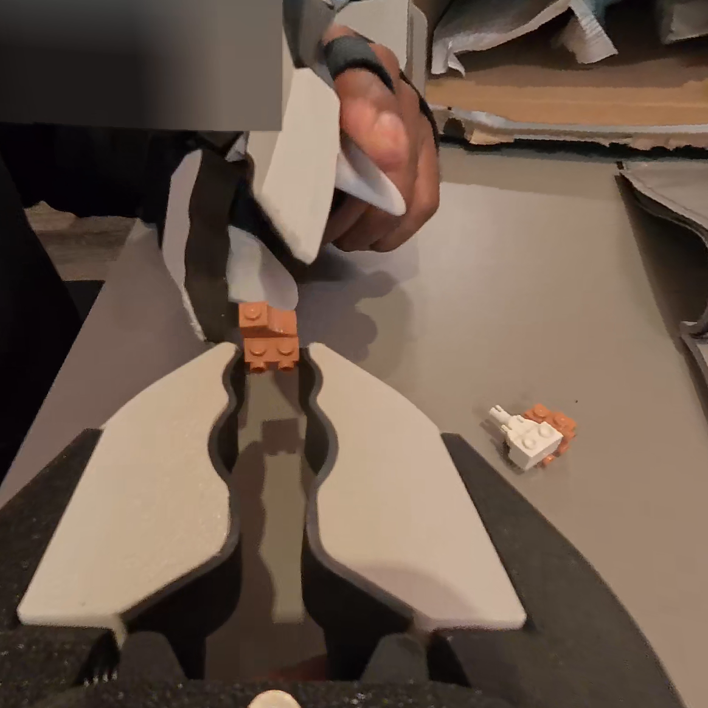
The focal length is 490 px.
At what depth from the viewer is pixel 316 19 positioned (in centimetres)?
15.3

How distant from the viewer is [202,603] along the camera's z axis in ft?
0.214

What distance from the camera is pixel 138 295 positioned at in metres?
0.279

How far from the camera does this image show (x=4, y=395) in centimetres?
21.6

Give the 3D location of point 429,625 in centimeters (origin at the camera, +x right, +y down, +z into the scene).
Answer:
(0.9, 3.5, 6.3)

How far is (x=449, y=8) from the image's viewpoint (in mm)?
473

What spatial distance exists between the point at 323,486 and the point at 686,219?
236mm

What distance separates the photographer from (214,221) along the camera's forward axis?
0.174m

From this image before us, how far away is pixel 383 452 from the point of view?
0.300 feet

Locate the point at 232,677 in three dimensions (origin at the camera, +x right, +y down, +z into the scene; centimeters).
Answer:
(-4.0, 10.4, 14.5)

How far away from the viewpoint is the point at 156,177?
0.779ft

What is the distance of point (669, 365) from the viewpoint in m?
0.232

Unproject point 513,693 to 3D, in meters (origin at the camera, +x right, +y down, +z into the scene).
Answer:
(0.018, 0.039, 0.058)
